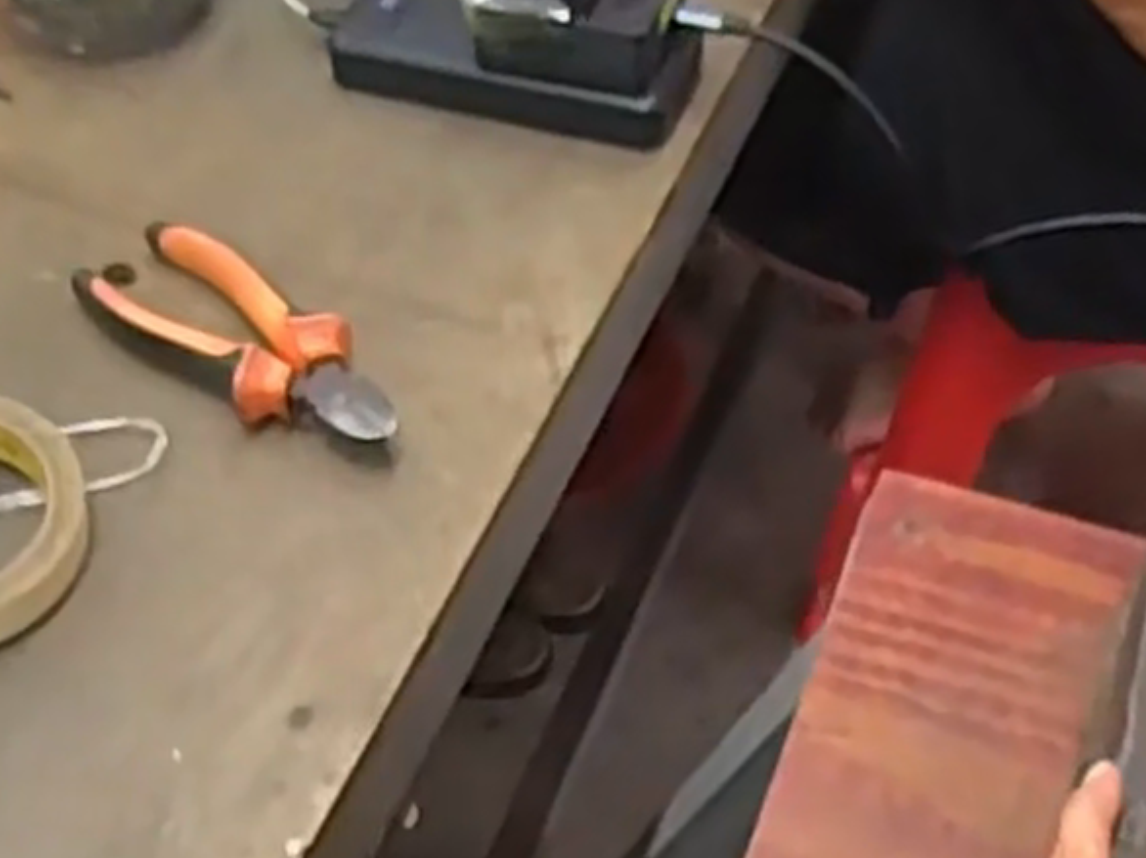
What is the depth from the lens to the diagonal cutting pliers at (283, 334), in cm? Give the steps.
Opposite edges: (145, 237), (398, 419)
Real size across the view ≈ 11.8 cm
Apparent size = sqrt((398 - 145)^2 + (419 - 237)^2) = 312 px
Focal length ≈ 1540 px
Depth = focal length * real size / apparent size = 1540 * 11.8 / 312 = 58.2 cm
